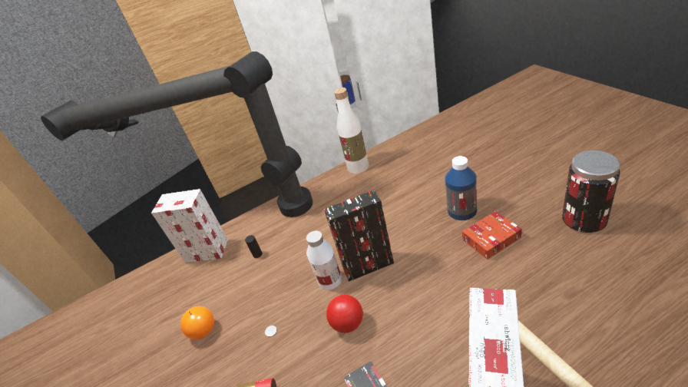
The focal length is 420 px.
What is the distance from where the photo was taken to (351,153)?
1.092 metres

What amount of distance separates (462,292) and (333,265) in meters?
0.248

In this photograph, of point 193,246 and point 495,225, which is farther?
point 193,246

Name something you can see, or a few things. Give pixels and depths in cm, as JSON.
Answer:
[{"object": "box", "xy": [360, 234], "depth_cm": 79.0}, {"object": "cylinder", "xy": [253, 246], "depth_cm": 94.1}, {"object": "bottle", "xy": [461, 190], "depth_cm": 86.5}, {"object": "ball", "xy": [344, 313], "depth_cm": 72.6}]

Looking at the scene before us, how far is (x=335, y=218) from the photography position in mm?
749

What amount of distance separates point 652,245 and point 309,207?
0.713 m

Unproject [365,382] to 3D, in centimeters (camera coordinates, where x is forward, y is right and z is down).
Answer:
(68.7, 3.5, 30.9)

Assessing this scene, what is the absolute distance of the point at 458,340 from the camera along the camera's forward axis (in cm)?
70.9

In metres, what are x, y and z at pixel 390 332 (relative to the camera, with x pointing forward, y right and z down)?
(0.747, 0.083, 0.248)

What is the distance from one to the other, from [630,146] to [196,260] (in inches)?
41.72

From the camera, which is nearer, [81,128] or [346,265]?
[346,265]

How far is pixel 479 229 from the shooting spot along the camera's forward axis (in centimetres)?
85.4

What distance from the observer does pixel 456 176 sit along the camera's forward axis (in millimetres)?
859

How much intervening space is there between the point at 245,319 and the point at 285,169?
0.337 metres

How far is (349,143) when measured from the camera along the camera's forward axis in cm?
107.4

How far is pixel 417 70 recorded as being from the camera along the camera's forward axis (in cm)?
217.3

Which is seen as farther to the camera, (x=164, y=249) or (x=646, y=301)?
(x=164, y=249)

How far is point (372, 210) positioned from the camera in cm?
76.5
